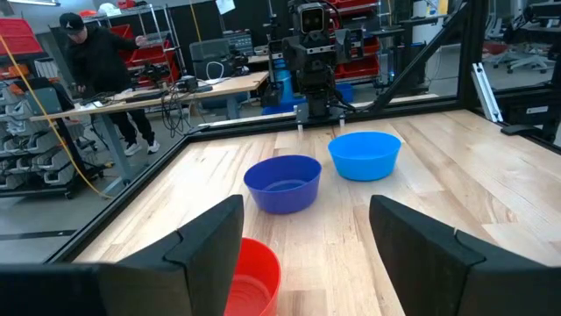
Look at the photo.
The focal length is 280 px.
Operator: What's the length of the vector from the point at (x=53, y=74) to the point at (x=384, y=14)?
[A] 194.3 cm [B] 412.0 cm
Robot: [B] 412.0 cm
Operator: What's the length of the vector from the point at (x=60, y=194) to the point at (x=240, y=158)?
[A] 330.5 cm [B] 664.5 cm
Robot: [A] 330.5 cm
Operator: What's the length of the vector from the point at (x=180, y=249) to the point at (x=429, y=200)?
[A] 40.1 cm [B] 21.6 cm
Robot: [A] 40.1 cm
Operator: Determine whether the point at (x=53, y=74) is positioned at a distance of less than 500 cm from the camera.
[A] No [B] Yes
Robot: [B] Yes
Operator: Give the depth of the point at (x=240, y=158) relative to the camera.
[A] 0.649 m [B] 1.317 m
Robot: [A] 0.649 m
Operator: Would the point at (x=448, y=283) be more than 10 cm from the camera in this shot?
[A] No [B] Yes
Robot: [A] No
